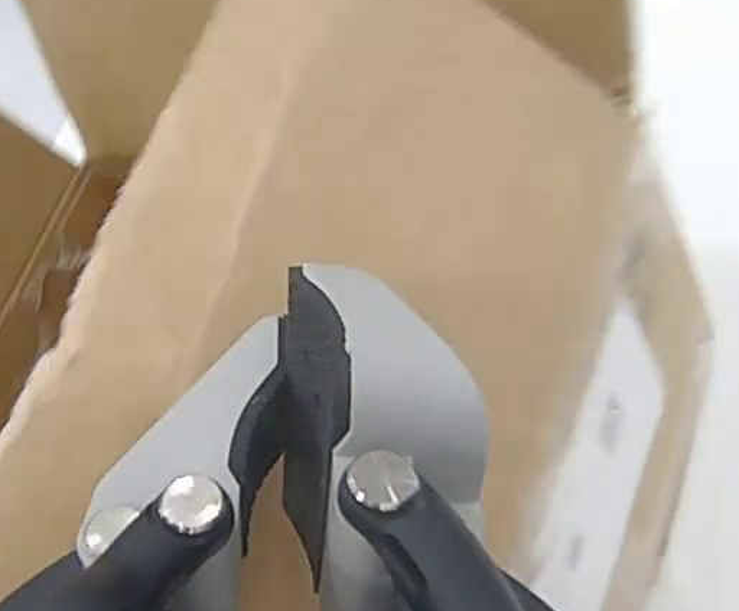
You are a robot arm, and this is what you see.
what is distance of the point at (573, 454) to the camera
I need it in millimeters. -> About 194mm
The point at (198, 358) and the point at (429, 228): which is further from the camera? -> The point at (429, 228)
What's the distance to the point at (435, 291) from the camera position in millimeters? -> About 160mm
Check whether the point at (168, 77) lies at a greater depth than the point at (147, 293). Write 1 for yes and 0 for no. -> 1
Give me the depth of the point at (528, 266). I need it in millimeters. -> About 177mm
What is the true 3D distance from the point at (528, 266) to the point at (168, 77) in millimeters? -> About 216mm
